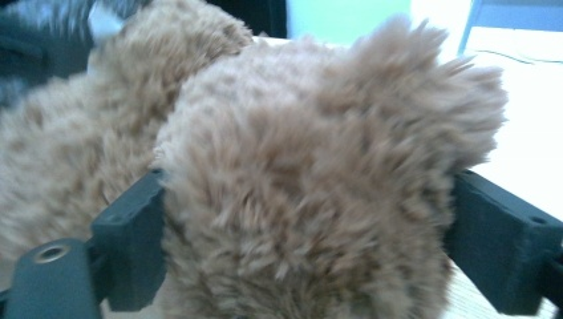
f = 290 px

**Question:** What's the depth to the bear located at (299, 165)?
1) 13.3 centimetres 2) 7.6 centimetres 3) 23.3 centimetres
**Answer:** 2

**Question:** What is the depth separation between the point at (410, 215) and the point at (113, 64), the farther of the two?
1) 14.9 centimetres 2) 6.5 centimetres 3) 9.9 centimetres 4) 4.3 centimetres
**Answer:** 4

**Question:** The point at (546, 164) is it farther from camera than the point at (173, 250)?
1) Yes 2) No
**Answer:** 1

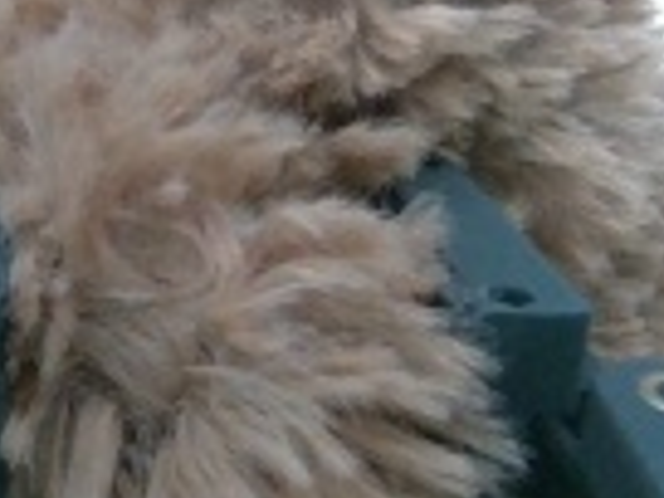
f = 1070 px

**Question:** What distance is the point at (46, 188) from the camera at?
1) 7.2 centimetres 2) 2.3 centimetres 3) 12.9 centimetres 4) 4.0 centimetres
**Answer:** 1

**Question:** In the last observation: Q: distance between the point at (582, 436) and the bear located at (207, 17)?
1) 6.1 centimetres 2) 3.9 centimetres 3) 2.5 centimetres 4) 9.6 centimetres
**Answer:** 2

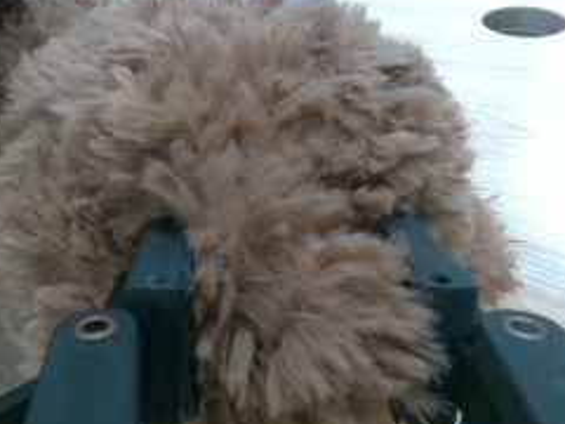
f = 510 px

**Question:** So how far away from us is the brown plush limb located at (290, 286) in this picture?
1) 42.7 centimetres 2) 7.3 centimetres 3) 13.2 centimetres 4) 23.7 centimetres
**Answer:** 2

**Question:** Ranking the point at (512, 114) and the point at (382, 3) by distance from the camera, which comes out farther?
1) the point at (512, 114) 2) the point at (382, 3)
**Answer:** 2

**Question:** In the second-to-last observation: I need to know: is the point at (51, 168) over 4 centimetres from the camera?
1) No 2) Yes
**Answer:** 2

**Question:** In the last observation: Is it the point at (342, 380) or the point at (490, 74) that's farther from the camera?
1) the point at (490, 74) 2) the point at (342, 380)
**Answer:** 1

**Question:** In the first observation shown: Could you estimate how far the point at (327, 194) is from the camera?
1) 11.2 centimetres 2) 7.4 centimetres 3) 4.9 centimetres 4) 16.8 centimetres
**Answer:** 2

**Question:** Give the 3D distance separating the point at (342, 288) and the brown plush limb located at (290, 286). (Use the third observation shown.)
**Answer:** 0.7 centimetres

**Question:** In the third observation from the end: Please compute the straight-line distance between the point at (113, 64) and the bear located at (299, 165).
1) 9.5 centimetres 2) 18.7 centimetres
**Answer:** 1

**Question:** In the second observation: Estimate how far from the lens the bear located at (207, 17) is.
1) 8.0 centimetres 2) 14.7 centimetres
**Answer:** 1

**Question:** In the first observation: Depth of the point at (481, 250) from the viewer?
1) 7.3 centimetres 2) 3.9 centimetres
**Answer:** 1

